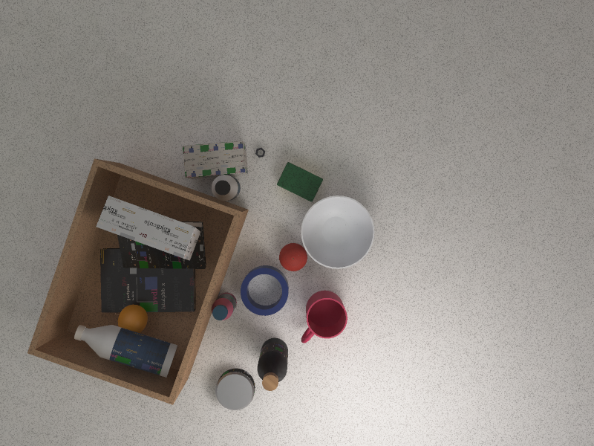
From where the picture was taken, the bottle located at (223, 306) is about 1.25 m away.
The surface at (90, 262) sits 1.36 m from the camera.
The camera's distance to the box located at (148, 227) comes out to 1.16 m.
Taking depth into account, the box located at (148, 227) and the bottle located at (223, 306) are 0.22 m apart.
